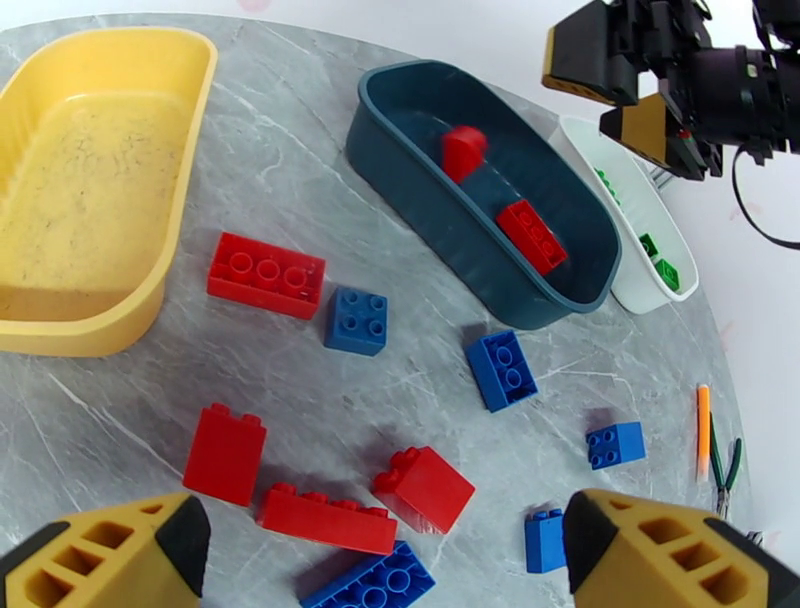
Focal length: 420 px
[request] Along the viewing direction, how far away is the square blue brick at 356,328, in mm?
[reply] 234 mm
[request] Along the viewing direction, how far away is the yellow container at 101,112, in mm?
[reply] 240 mm
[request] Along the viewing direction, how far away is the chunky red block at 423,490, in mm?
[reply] 199 mm
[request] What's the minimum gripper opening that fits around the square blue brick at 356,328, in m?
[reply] 0.034 m
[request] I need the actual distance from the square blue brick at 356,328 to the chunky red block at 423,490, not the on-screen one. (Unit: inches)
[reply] 3.7 in
